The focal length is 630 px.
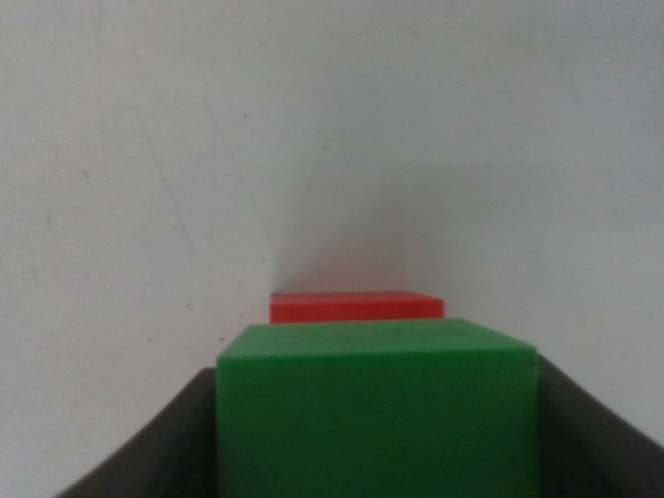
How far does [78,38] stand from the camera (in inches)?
8.67

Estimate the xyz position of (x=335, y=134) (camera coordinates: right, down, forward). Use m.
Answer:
(0.001, -0.042, 0.229)

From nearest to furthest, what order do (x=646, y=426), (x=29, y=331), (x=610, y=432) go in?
(x=610, y=432), (x=29, y=331), (x=646, y=426)

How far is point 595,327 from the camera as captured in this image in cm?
23.7

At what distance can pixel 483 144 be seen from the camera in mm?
236

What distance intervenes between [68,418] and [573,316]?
0.186 m

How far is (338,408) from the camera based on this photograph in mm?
102

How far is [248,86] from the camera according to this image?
226 mm

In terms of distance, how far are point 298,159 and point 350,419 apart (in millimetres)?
140

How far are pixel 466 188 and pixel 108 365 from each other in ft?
0.471

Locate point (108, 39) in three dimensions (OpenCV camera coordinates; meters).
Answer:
(-0.077, -0.073, 0.221)

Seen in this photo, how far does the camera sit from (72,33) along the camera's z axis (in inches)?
8.67

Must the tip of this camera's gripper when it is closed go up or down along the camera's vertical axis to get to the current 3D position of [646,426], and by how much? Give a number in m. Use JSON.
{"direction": "down", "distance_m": 0.037}

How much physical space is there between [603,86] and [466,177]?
0.066m

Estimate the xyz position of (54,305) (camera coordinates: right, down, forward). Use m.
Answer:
(-0.095, 0.019, 0.218)

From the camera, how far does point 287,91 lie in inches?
8.97

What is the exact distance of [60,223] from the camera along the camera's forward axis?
0.717ft

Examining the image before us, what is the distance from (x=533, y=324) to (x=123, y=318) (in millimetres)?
149

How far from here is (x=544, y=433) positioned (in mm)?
100

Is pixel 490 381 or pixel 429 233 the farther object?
pixel 429 233

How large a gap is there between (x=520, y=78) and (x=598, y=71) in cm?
3.2

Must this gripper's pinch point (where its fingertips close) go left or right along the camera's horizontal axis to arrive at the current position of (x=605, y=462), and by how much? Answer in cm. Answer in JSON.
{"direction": "right", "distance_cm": 2.7}

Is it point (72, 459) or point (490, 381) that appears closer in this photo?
point (490, 381)

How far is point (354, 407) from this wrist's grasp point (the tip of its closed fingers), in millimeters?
19

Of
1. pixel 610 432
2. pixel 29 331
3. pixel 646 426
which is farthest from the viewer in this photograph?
pixel 646 426

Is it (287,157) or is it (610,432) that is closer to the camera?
(610,432)

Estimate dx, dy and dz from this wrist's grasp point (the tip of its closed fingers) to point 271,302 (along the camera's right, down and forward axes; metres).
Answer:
(-0.029, -0.013, 0.097)
